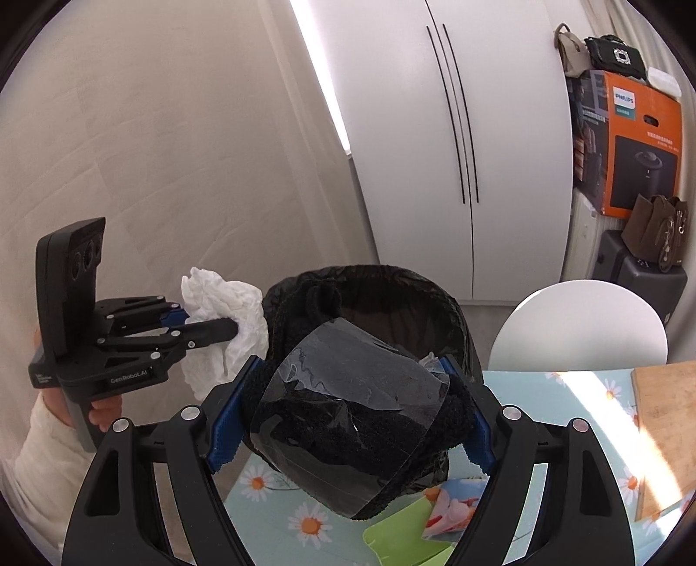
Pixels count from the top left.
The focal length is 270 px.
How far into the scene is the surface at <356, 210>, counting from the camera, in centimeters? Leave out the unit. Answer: 120.2
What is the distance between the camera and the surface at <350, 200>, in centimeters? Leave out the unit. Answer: 114.2
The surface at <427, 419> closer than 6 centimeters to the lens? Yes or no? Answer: no
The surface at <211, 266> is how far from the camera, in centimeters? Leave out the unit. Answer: 52.0
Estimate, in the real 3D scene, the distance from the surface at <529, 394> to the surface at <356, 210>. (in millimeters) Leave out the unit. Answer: 1066
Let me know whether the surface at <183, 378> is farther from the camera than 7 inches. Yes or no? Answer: yes
